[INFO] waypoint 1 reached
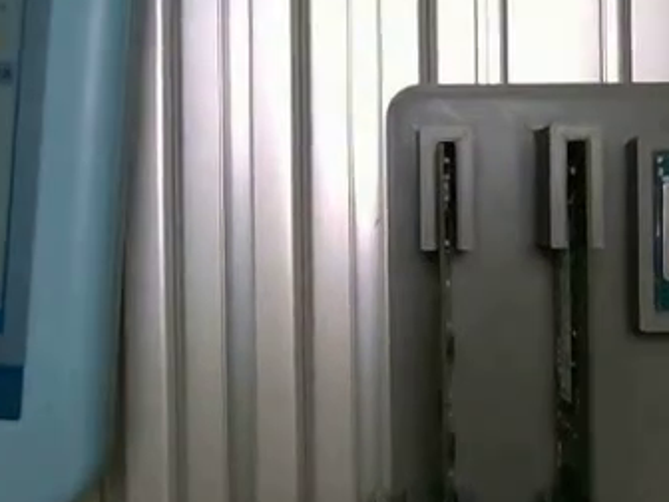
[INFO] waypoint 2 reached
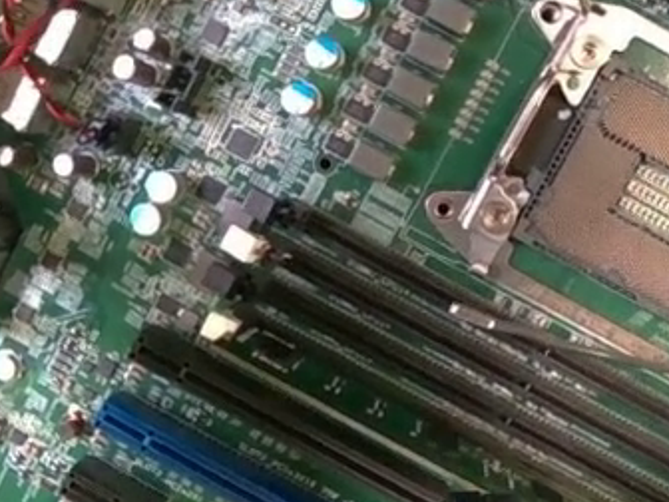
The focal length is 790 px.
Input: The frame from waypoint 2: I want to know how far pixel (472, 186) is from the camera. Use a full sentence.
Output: Seen from the camera, pixel (472, 186) lies at a depth of 0.199 m.
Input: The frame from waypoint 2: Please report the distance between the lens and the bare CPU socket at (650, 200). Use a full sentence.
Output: From the lens, the bare CPU socket at (650, 200) is about 0.192 m away.
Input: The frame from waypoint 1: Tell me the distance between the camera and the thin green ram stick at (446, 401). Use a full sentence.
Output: The camera is separated from the thin green ram stick at (446, 401) by 0.237 m.
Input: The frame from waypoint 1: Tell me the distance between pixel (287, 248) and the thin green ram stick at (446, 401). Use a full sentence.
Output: Between pixel (287, 248) and the thin green ram stick at (446, 401), the distance is 0.068 m.
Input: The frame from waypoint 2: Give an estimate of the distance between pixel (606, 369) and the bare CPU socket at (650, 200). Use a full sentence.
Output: The distance of pixel (606, 369) from the bare CPU socket at (650, 200) is about 0.045 m.
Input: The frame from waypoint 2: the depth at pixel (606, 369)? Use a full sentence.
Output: As far as I can tell, pixel (606, 369) is 0.198 m from the camera.
